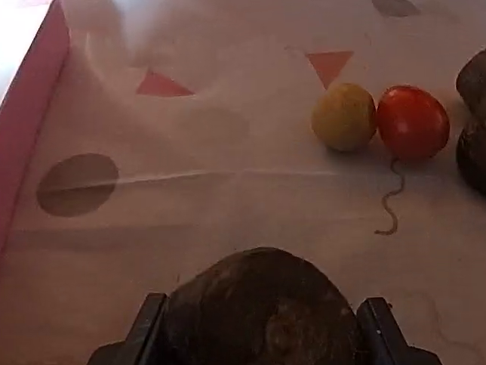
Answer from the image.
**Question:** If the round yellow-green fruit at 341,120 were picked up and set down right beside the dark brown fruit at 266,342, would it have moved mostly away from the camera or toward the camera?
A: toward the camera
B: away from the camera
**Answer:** A: toward the camera

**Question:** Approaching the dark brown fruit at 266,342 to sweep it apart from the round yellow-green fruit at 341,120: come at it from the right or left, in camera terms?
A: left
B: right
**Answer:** B: right

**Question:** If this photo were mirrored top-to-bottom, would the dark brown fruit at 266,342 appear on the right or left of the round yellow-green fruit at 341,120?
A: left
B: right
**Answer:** A: left

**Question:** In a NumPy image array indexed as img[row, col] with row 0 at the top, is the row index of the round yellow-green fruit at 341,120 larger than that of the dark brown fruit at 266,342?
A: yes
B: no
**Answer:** B: no

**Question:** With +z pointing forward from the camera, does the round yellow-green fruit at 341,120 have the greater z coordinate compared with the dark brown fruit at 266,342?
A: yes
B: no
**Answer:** A: yes

